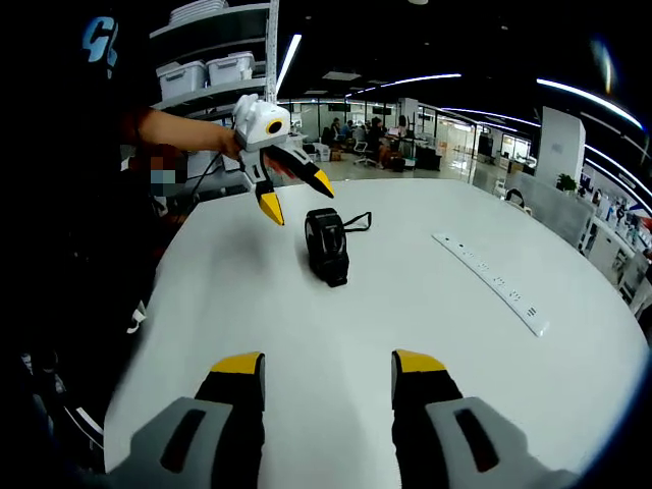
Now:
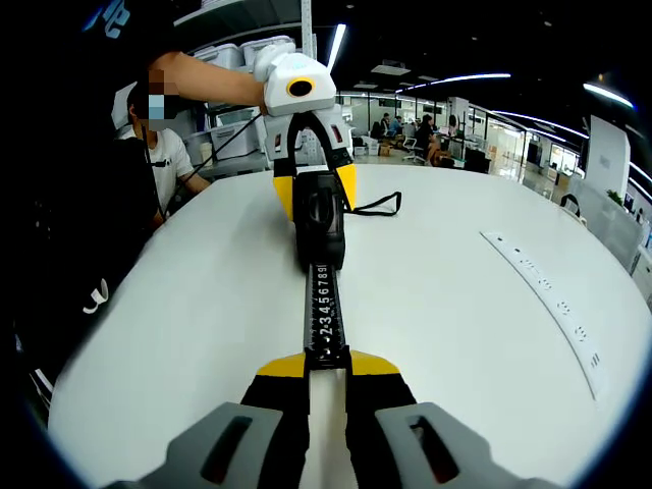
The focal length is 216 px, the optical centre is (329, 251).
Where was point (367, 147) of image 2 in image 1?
[318, 153]
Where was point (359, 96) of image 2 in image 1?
[308, 102]
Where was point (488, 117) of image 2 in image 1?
[437, 114]
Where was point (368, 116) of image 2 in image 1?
[318, 122]
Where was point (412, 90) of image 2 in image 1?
[361, 93]
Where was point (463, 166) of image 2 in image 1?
[413, 165]
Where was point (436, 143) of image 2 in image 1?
[386, 144]
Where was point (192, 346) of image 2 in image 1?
[257, 343]
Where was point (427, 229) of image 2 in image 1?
[392, 238]
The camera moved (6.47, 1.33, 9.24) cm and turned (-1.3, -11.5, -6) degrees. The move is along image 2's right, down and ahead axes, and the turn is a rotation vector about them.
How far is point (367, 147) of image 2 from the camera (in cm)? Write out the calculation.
In image 1: (318, 153)
Lens distortion: too large to triangulate
Depth ≈ 435.6 cm
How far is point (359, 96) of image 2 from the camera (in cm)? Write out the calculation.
In image 1: (308, 102)
Lens distortion: too large to triangulate
Depth ≈ 485.6 cm
